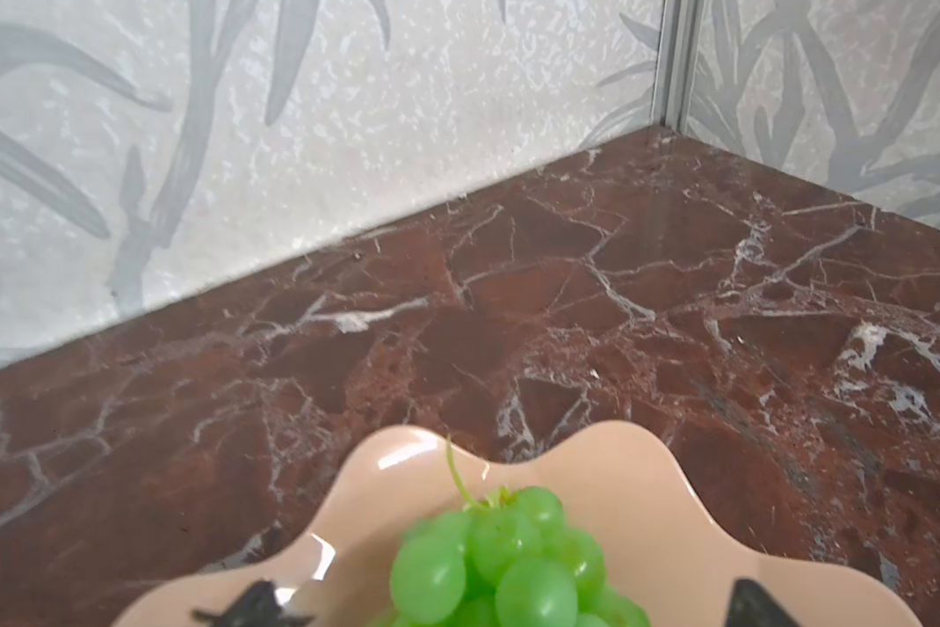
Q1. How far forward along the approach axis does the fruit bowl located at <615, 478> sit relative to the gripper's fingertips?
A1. 0.112 meters

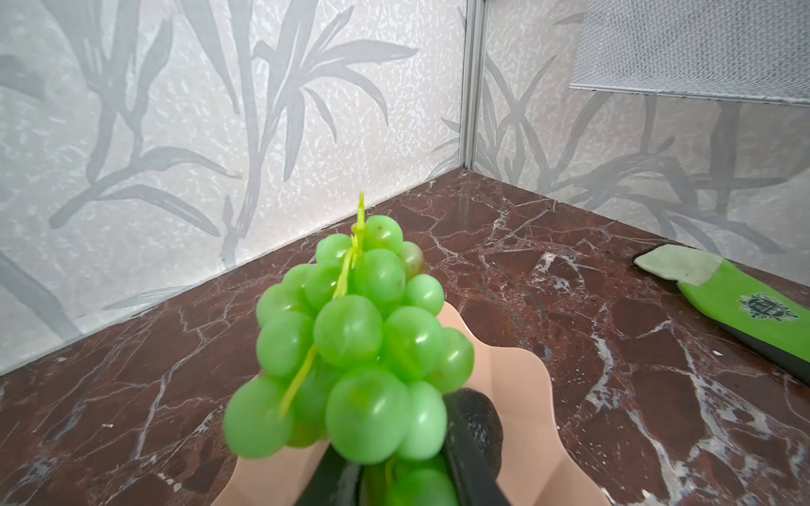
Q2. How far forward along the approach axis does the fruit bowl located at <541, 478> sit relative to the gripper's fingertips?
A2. 0.047 meters

